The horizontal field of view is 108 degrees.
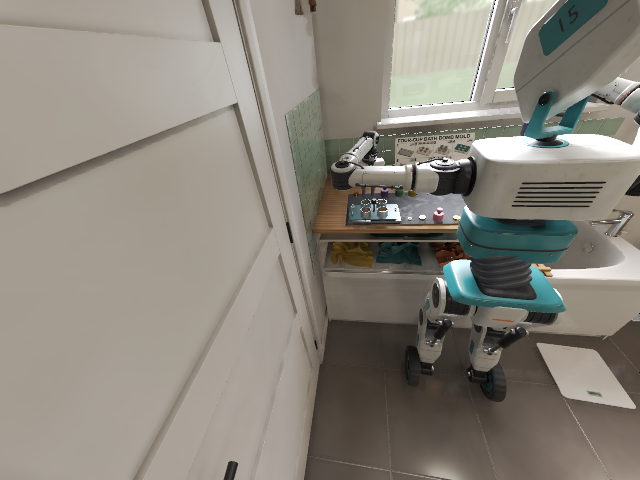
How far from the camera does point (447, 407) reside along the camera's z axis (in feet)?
4.069

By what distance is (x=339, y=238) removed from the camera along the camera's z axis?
1.220 metres

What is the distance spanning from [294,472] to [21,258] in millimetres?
1231

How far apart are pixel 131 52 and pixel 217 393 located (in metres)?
0.531

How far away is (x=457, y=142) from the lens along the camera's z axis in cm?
130.1

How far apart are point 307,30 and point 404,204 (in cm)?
98.2

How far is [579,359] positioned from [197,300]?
79.45 inches

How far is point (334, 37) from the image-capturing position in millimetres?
1258

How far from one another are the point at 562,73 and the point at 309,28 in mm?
1117

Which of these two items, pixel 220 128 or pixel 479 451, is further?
pixel 479 451

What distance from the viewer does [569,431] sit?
111.5cm

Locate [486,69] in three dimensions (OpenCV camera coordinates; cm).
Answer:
(94.3, -96.6, 131.5)

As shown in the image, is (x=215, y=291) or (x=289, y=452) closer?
(x=215, y=291)

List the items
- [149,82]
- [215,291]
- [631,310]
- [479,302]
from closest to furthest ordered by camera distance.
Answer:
[149,82] < [215,291] < [479,302] < [631,310]

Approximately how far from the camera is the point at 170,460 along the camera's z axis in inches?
12.86

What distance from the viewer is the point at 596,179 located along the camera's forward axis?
540 millimetres

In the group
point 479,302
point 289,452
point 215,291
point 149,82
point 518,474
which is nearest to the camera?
point 149,82

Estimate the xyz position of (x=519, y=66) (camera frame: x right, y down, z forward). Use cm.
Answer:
(53.6, -46.6, 62.3)

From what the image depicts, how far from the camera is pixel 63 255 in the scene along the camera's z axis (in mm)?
220

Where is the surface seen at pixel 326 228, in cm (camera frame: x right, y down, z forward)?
(3.3, -5.8, 117.4)

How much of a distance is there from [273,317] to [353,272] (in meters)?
0.690

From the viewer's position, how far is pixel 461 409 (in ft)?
4.025

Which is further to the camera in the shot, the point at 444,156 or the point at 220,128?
the point at 444,156
